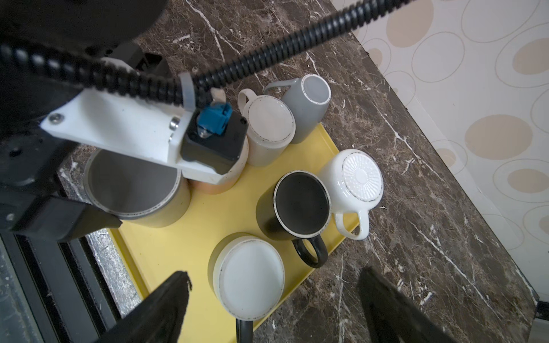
- Starting from the middle of the photo, should the arm slide right or left to touch the yellow tray near (x=157, y=251)?
= left
- If the camera faces along -z, as in OpenGL, which would have the larger z coordinate, the adjoining beige mug near (x=139, y=189) or the large grey mug near (x=307, y=97)?
= the adjoining beige mug
- In OpenGL-style texture coordinates with v = 0 at the bottom of the image, which has the smaller v, the large grey mug near (x=307, y=97) or the adjoining beige mug near (x=139, y=189)?
= the adjoining beige mug
- Suppose each object is pasted where the other one was. Is the adjoining beige mug near (x=139, y=189) now to the left or right of the large grey mug near (x=307, y=97)?
= right
- In a re-render with exponential distance fog, which would show stronger contrast, the adjoining beige mug near (x=139, y=189) or the large grey mug near (x=307, y=97)?
= the adjoining beige mug
- Compared with the spot now at the image centre, does the yellow tray near (x=157, y=251) slip out of the picture earlier or later when the camera turns left?
= later
